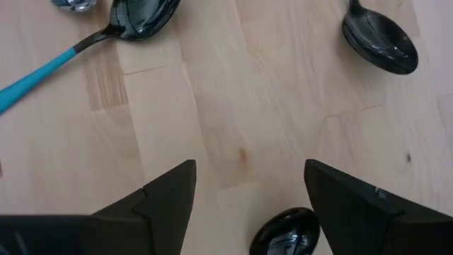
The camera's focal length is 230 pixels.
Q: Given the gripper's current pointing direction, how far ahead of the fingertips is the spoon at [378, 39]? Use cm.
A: 6.9 cm along the approach axis.
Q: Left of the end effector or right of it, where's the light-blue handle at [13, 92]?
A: Left!
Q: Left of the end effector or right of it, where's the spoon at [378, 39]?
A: Right, I think.
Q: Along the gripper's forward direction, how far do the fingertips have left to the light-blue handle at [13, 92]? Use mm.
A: Roughly 59 mm ahead of the tips.
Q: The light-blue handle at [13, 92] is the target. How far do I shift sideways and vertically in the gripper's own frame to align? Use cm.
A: Shift 15.9 cm left and 2.4 cm up.
